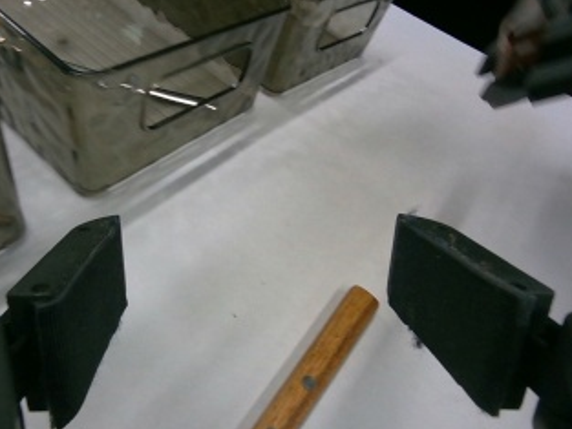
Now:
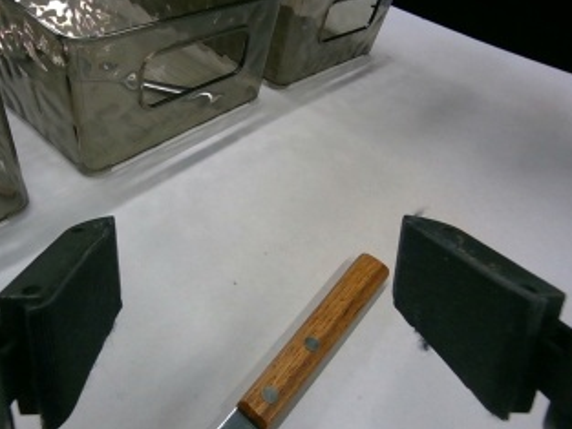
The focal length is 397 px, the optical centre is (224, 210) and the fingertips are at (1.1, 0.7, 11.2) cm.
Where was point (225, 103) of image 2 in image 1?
[222, 114]
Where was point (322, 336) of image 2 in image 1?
[319, 374]
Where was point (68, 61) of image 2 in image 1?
[73, 93]
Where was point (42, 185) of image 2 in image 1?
[38, 207]
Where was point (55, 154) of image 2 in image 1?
[49, 170]
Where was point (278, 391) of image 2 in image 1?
out of view
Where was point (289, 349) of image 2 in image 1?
[286, 388]
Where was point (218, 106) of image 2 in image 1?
[214, 119]
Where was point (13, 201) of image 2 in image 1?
[10, 228]
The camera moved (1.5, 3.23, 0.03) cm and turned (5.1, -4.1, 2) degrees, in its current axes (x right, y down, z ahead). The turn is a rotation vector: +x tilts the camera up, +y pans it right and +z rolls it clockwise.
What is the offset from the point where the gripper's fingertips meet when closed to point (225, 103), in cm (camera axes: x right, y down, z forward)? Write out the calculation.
In image 1: (222, 114)
Lens distortion: small
Without the rotation = (222, 114) rotated by (-5.1, 4.1, -2) degrees = (248, 150)
Parallax in y = 150 − 103 = 47 px
Pixels from centre = 150 − 210 = -60 px
Depth = (focal length × move down − pixels from centre × move ahead) / parallax = (397 × 3.23 − (-60) × 0.03) / 47 = (1282.31 − (-1.8)) / 47 = 1284.11 / 47 = 27.3 cm
Right of the camera = (x − centre x) × depth / focal length = (225 − 224) × 27.3 / 397 = 0.1 cm
Down from the camera = (y − centre y) × depth / focal length = (103 − 210) × 27.3 / 397 = -7.4 cm
From the fingertips = (right, down, depth) − fingertips = (0.1, -7.4, 27.3) − (1.1, 0.7, 11.2) = (-1.0, -8.1, 16.1) cm
Between the fingers? no
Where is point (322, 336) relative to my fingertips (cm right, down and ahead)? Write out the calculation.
In image 1: (319, 374)
Lens distortion: small
Without the rotation = (319, 374) rotated by (-5.1, 4.1, -2) degrees = (361, 417)
Parallax in y = 417 − 336 = 81 px
Pixels from centre = 417 − 210 = 207 px
Depth = (focal length × move down − pixels from centre × move ahead) / parallax = (397 × 3.23 − 207 × 0.03) / 81 = (1282.31 − 6.21) / 81 = 1276.1 / 81 = 15.8 cm
Right of the camera = (x − centre x) × depth / focal length = (322 − 224) × 15.8 / 397 = 3.9 cm
Down from the camera = (y − centre y) × depth / focal length = (336 − 210) × 15.8 / 397 = 5.0 cm
From the fingertips = (right, down, depth) − fingertips = (3.9, 5.0, 15.8) − (1.1, 0.7, 11.2) = (2.8, 4.3, 4.6) cm
Between the fingers? no
